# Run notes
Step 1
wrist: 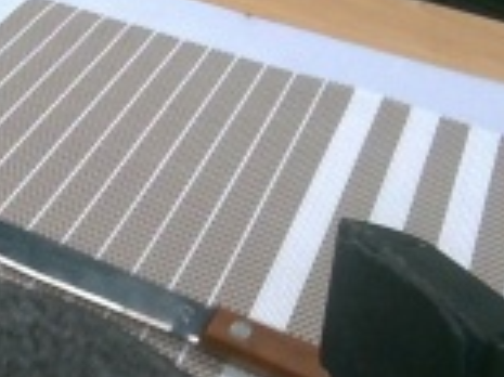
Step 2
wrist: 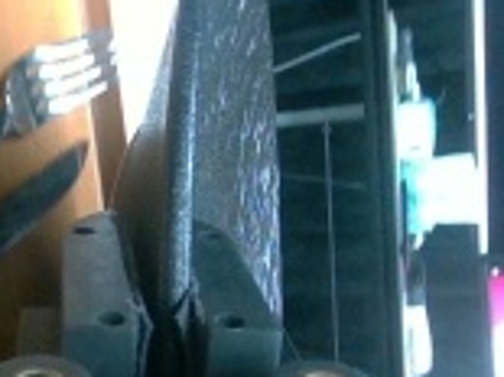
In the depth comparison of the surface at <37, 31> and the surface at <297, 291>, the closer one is the surface at <37, 31>.
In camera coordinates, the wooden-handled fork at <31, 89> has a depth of 23.7 cm.
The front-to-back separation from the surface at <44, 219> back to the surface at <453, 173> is 121.6 cm.
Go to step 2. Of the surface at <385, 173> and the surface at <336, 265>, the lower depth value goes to the surface at <385, 173>.
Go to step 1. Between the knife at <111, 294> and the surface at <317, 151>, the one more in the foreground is the knife at <111, 294>.
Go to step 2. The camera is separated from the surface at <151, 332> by 8.8 cm.
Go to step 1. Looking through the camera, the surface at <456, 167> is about 28.4 cm away.
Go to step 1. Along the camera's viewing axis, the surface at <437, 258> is 9.7 cm out.
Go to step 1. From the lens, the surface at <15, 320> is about 17.3 cm away.
